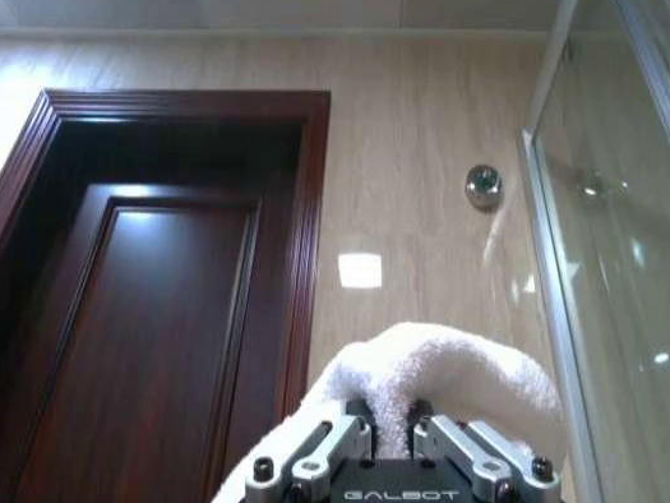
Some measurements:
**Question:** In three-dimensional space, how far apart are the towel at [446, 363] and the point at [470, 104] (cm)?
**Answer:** 118.2

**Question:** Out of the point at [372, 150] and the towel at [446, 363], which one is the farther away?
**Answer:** point at [372, 150]

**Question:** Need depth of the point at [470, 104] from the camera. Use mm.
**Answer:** 1259

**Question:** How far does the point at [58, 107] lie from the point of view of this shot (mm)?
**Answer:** 1347

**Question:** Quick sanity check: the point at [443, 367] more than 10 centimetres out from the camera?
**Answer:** yes

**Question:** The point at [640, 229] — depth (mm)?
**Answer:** 675

